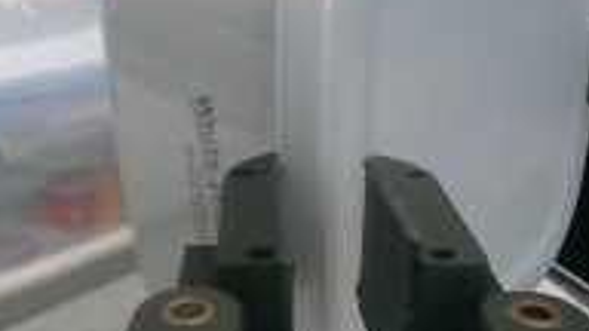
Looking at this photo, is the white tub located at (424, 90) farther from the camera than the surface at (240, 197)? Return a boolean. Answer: true
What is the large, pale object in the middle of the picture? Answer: A translucent plastic container
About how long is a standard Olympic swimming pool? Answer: 50 metres
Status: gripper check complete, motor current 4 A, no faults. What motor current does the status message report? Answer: 4 A
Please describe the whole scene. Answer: Two dark gripper fingers reach up from the bottom of the view, on either side of the raised edge of a cloudy plastic item. There is dark writing on its left part. The background on the left is blurry, with pale and blue areas and an orange-red patch.
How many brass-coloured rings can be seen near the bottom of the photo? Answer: There are two brass-coloured rings.
